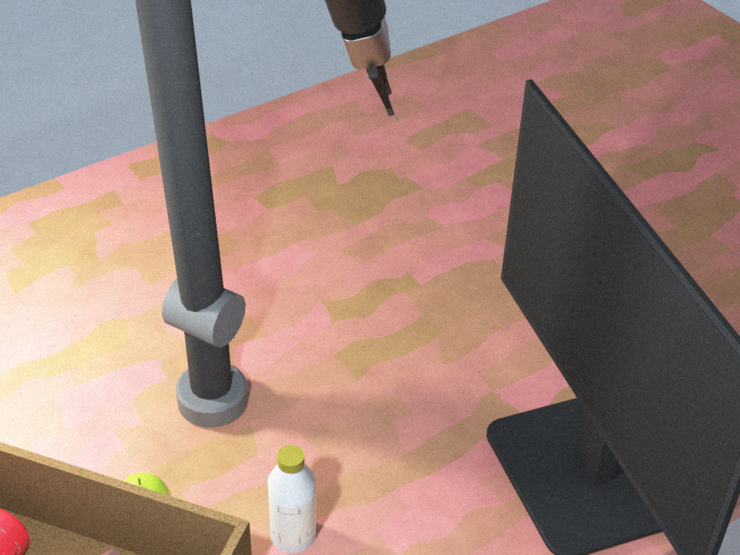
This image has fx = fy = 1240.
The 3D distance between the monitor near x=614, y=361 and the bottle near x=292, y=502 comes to 0.39 m.
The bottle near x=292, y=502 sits 1.38 m from the camera.
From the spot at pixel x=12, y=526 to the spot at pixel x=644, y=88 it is 1.33 m.
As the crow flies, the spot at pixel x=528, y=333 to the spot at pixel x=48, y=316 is 0.66 m.
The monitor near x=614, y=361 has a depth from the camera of 1.36 m.
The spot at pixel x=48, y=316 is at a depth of 1.72 m.
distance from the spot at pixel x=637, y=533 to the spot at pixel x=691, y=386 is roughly 0.32 m
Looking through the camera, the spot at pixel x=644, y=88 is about 2.17 m away.
